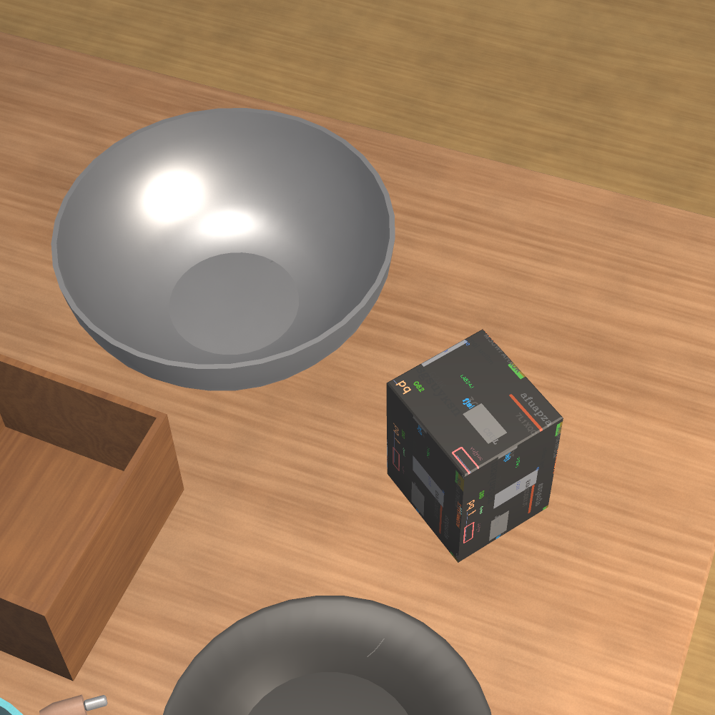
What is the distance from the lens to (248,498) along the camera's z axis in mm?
783

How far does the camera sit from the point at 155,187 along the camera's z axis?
872 mm

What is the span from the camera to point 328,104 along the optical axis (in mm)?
1880

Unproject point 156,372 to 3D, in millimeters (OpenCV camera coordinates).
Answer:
(-106, 8, 763)

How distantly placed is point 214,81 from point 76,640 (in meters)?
1.30

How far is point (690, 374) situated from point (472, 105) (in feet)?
3.62

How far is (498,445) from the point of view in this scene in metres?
0.70

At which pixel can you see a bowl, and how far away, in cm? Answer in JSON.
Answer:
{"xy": [224, 247], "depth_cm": 88.1}

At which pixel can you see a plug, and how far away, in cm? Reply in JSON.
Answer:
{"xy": [74, 706], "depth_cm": 70.3}

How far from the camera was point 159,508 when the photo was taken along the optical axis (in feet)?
2.50

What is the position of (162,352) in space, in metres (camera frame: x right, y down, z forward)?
(-0.112, -0.003, 0.831)

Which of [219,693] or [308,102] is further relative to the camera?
[308,102]

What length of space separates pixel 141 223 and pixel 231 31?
45.53 inches

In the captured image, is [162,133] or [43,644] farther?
[162,133]

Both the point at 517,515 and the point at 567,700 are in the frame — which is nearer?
the point at 567,700

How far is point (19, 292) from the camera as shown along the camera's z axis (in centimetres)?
87.0

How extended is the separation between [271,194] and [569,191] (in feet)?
0.61

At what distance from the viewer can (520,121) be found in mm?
1854

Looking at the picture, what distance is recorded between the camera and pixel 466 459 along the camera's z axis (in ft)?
2.27
